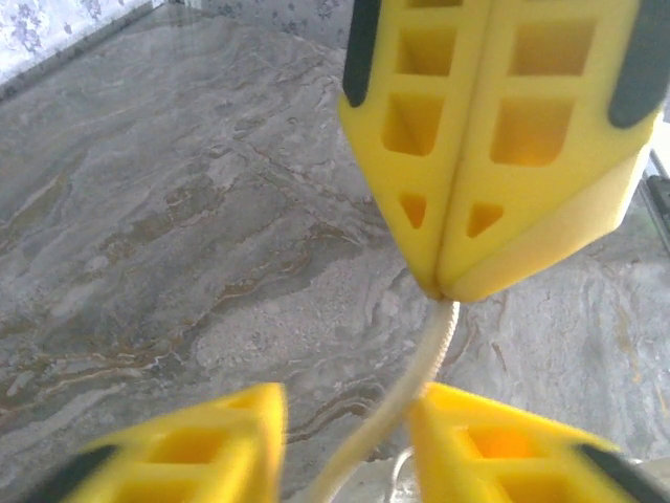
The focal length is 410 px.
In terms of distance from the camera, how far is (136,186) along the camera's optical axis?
0.366 meters

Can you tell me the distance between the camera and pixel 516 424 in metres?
0.070

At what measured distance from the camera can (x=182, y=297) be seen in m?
0.301

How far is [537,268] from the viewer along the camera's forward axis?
74 millimetres

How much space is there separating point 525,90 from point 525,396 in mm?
289

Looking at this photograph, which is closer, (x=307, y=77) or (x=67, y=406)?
(x=67, y=406)

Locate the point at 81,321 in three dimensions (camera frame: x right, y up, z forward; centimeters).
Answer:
(-17.5, -4.7, 27.5)

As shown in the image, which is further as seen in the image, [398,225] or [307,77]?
[307,77]

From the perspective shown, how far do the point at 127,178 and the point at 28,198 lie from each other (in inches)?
3.00

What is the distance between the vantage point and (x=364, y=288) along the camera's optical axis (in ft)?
1.102

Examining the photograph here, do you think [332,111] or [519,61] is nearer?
[519,61]

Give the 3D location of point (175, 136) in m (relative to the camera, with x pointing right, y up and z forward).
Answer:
(-0.170, 0.119, 0.421)

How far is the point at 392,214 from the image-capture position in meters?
0.073

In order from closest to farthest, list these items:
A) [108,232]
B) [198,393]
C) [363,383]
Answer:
[198,393]
[363,383]
[108,232]

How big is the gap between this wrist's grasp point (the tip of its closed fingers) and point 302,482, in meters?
0.174

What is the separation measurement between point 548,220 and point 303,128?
0.438 meters

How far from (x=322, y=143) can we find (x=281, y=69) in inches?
6.69

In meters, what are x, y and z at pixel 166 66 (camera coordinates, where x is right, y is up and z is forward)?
(-0.216, 0.232, 0.509)

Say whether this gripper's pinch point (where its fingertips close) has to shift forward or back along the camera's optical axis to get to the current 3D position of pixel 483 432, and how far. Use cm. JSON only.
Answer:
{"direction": "back", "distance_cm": 2.3}

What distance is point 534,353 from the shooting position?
0.322 m

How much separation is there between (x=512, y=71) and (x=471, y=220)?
0.078ft

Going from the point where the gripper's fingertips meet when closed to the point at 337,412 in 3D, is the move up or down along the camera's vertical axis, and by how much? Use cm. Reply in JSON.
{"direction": "down", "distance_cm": 6.9}

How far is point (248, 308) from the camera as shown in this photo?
30.4 cm

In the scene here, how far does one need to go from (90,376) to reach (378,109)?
262mm

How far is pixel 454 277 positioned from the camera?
0.224 feet

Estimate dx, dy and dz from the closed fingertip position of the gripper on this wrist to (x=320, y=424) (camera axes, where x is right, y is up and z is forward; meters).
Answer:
(-0.013, -0.074, 0.165)

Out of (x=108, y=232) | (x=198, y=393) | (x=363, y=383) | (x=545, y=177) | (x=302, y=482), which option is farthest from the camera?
(x=108, y=232)
